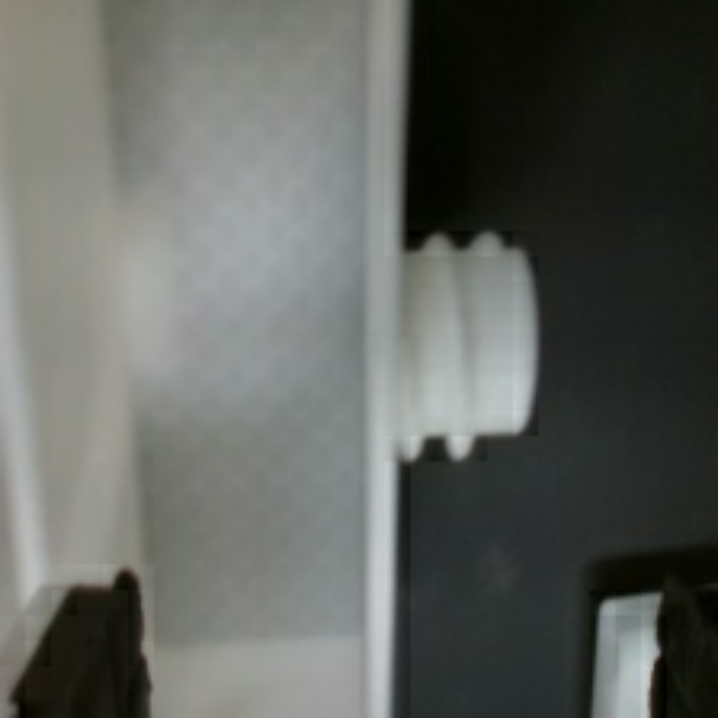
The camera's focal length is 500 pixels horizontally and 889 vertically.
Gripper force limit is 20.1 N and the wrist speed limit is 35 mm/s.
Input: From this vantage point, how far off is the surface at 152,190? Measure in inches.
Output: 4.7
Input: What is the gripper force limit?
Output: 20.1 N
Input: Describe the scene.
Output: A pale, ridged cylindrical piece sticks out sideways from a light vertical edge against a dark surface. To the left is a blurry grey textured panel with a whitish border. Dark gripper fingertips show at the two bottom corners.
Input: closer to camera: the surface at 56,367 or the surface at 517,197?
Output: surface at 56,367
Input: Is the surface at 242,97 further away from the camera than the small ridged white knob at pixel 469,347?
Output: yes
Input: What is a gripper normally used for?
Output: It is used for grasping and holding objects.
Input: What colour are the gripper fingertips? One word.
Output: Black
